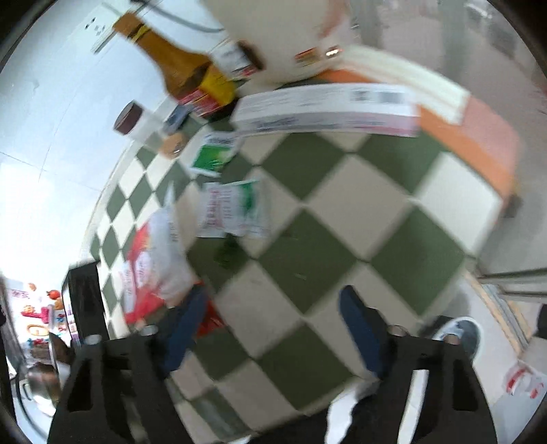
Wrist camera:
Q1. Which is at less depth: point <155, 221> or point <304, 247>? Return JSON.
A1. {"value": "point <304, 247>"}

Q2. What's the range from the camera to point <225, 346>, in metres? Return JSON.
A2. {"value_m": 0.201}

Q3. Going by depth from the camera, is point <298, 391> the nearer one relative to point <178, 138>? Return JSON.
A3. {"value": true}

Q4. What's the depth to point <409, 98>, in metres? Return JSON.
A4. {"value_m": 0.138}

Q5. How far back from the lens is point <258, 206>, in metres? Return JSON.
A5. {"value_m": 0.219}

